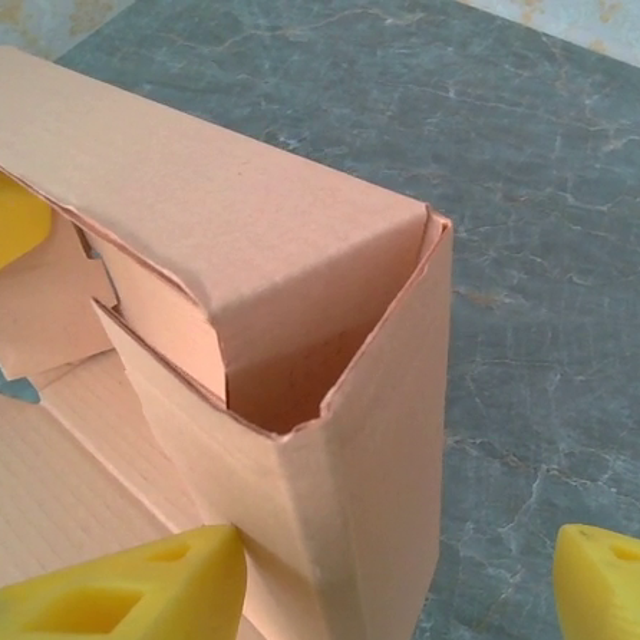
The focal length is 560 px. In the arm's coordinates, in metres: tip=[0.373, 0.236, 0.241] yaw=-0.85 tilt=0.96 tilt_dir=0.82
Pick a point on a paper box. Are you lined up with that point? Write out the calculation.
Paper box: pixel (294, 287)
Going straight down, the gripper lands at: (457, 613)
Error right in the picture ≈ -0.008 m
Error up in the picture ≈ 0.026 m
Picture right, in the arm's axes = (cos(yaw), sin(yaw)) = (cos(-0.85), sin(-0.85)) = (0.660, -0.751)
Picture up, in the arm's axes = (-sin(yaw), cos(yaw)) = (0.751, 0.660)
Move = error right × picture right + error up × picture up = -0.008 × (0.660, -0.751) + 0.026 × (0.751, 0.660) = (0.014, 0.023) m
New position = tip + move = (0.373, 0.236) + (0.014, 0.023) = (0.387, 0.259) m
Distance to move = √(0.014² + 0.023²) = 0.027 m
Lined up (within 0.02 m)? 0.027 ≥ 0.02, so no
